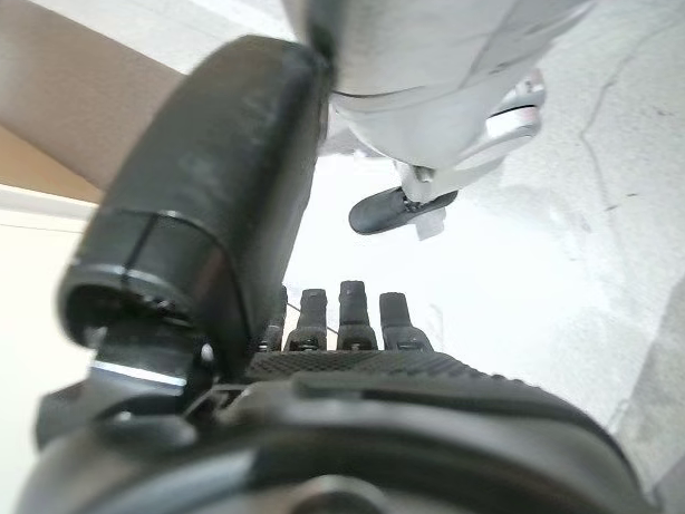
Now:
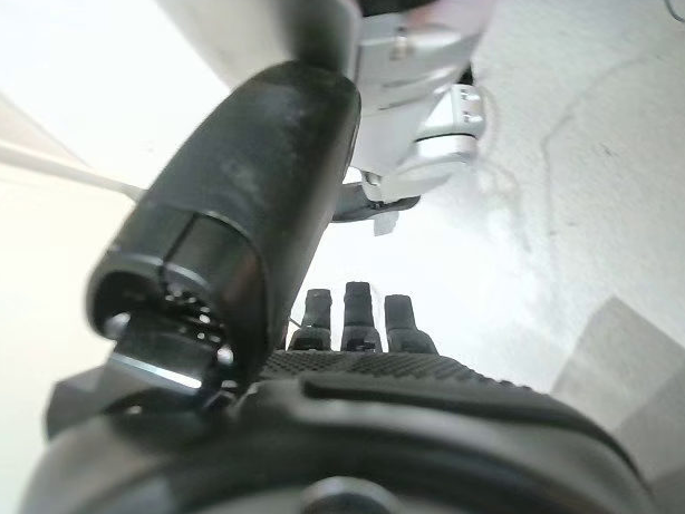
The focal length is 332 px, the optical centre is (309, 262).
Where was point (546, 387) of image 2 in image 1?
[631, 376]
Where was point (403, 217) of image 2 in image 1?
[443, 213]
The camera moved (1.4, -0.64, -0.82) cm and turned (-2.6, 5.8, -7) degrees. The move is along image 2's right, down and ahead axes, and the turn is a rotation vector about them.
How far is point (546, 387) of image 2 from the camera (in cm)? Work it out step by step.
In image 1: (631, 376)
Lens distortion: small
Corrected for the turn = (631, 376) rotated by (2.6, -5.8, 7) degrees = (554, 383)
Parallax in x = 554 - 546 = 8 px, too small to triangulate
Estimated depth: about 62.7 cm
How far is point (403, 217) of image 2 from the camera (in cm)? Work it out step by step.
In image 1: (443, 213)
Lens distortion: small
Corrected for the turn = (443, 213) rotated by (2.6, -5.8, 7) degrees = (412, 214)
Parallax in x = 412 - 403 = 9 px, too small to triangulate
Estimated depth: about 64.5 cm
